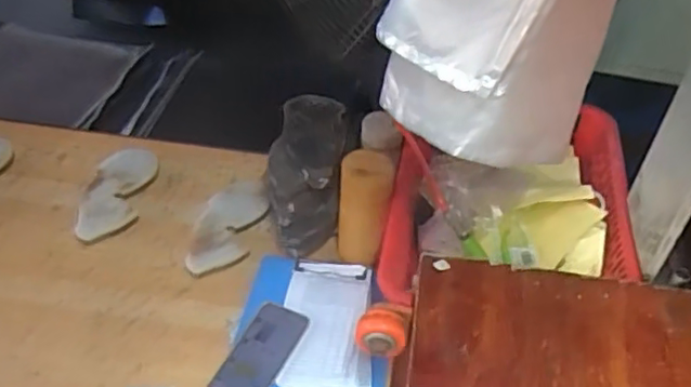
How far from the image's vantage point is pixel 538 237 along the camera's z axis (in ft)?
3.503

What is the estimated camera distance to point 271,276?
107.8cm

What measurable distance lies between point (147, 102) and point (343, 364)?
1.378 m

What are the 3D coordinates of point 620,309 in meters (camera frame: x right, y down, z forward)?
(0.329, 0.139, 0.813)

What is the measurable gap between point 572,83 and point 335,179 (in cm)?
50.2

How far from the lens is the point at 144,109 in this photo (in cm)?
209.7

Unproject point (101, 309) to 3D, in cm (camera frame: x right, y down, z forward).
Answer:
(-36.8, 17.6, 102.4)

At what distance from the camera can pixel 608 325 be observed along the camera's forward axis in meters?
0.793

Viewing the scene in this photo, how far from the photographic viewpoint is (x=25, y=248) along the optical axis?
110.0cm

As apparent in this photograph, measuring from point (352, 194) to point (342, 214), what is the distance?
46 mm

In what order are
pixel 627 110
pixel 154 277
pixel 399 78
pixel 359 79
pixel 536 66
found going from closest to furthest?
pixel 536 66 → pixel 399 78 → pixel 154 277 → pixel 627 110 → pixel 359 79

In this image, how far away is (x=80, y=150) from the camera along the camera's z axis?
1.270 metres

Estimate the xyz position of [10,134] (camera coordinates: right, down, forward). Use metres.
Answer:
(-0.635, -0.112, 1.287)

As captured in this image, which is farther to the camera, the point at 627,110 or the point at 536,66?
the point at 627,110

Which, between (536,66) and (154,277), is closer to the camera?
(536,66)

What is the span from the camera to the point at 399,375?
3.004 feet

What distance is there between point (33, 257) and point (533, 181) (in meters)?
0.813

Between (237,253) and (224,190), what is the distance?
16.4 cm

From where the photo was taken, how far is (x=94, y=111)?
2.155 meters

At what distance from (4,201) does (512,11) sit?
3.116ft

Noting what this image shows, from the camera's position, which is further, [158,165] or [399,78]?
[158,165]

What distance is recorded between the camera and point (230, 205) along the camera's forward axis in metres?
1.198

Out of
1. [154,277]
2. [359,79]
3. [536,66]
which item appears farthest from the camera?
[359,79]
